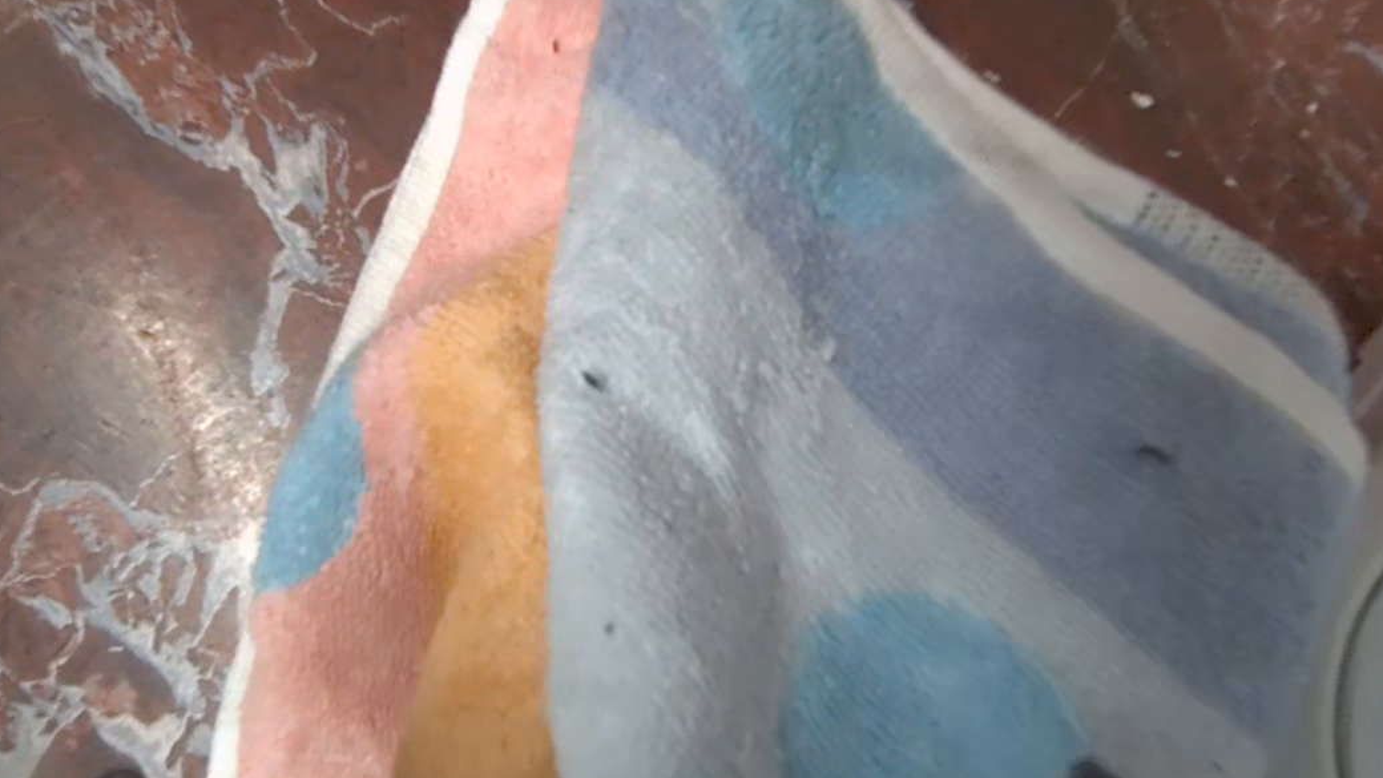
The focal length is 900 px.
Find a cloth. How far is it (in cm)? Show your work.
Pixel: (829, 460)
Endpoints: (337, 350), (1276, 728)
Size in the image = √((1276 − 337)² + (728 − 350)²) = 1012 px
Physical size ≈ 14.0 cm
Distance from the camera = focal length × physical size ÷ size in the image = 900 × 14.0 ÷ 1012 = 12.5 cm
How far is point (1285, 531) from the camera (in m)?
0.12
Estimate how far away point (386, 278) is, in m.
0.16
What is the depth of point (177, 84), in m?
0.16
